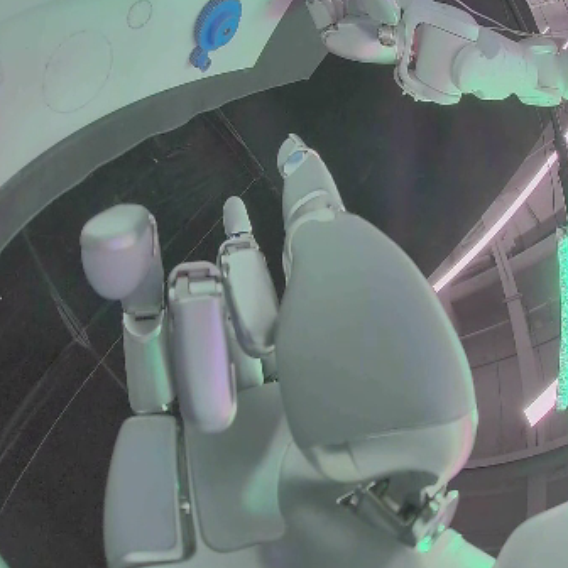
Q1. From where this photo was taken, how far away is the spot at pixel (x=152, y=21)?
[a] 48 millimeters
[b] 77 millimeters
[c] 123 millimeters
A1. [c] 123 millimeters

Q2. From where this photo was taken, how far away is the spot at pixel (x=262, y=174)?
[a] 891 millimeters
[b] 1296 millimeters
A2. [a] 891 millimeters

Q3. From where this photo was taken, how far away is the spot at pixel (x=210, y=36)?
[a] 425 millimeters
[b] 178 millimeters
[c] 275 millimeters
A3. [b] 178 millimeters

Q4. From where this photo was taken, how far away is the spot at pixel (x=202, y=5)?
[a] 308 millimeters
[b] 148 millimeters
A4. [b] 148 millimeters

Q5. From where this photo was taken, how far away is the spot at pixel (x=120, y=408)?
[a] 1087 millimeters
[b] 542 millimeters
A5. [b] 542 millimeters

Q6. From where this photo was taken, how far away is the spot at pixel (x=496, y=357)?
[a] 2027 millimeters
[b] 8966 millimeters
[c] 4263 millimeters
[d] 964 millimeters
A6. [a] 2027 millimeters

